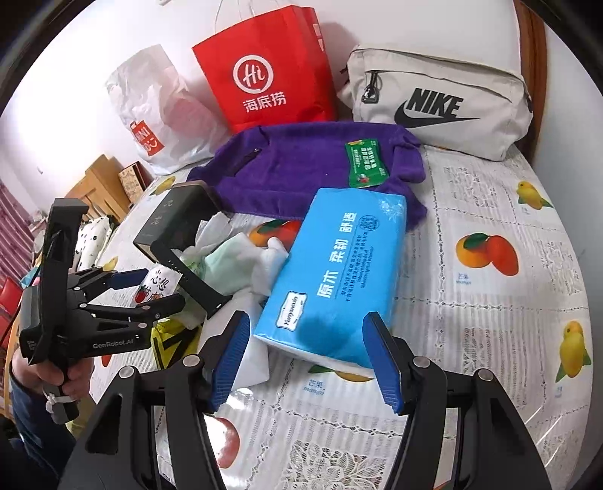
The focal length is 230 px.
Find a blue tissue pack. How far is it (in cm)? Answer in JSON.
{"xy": [332, 271], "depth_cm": 16.3}
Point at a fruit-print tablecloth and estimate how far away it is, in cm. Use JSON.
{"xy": [490, 301], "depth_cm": 16.7}
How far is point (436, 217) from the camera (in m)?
0.24
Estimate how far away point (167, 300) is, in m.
0.18
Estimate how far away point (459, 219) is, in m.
0.23
